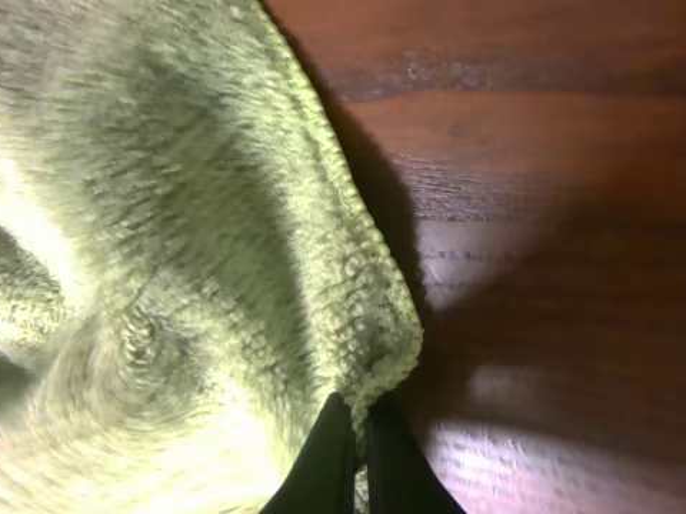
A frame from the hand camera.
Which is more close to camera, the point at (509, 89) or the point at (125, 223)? The point at (509, 89)
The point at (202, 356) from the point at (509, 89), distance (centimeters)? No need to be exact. 9cm
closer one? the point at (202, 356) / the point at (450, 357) The point at (450, 357)
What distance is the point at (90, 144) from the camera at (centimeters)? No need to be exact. 10cm
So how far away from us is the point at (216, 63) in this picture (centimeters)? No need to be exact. 9cm
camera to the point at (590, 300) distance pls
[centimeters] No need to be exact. 7cm
